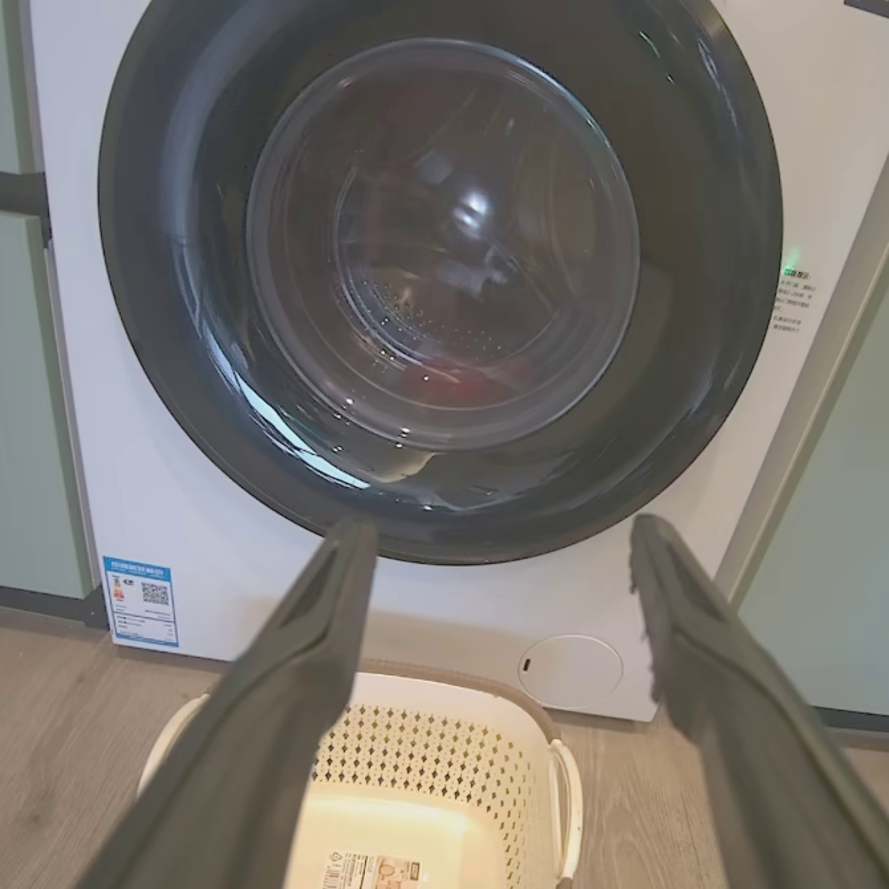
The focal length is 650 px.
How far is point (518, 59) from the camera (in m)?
0.447
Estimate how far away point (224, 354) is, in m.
0.535
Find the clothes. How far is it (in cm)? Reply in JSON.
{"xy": [453, 388], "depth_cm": 57.4}
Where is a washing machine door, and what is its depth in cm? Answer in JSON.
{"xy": [438, 251], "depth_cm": 52.7}
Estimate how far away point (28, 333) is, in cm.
53.9
